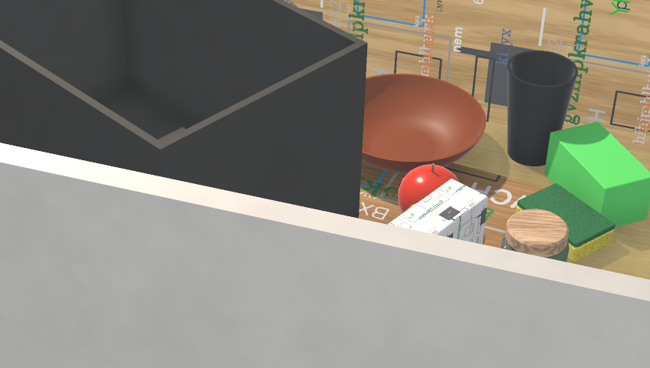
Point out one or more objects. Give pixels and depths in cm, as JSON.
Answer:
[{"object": "sponge", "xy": [578, 218], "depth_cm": 144.3}, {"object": "bowl", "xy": [418, 122], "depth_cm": 161.5}]

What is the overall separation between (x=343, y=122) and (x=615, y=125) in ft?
2.368

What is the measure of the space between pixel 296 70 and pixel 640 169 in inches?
14.83

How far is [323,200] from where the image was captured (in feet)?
4.598

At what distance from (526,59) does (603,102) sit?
0.442 meters

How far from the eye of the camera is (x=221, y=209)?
2.897 ft

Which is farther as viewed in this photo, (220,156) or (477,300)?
(220,156)

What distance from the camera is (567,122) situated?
1992mm

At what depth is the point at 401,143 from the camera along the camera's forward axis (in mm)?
1584

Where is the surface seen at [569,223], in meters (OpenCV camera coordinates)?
(0.253, 0.041, 1.436)

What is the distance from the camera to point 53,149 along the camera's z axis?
132.3 cm

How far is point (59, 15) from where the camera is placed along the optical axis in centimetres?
154.0

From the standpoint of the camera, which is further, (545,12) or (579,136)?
(545,12)

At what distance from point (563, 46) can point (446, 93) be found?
37.6 cm

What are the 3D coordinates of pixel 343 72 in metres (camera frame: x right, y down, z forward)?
(0.017, -0.107, 1.331)

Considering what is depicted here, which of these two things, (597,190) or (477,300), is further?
(597,190)

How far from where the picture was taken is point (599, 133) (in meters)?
1.517

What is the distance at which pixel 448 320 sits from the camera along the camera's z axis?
34.59 inches
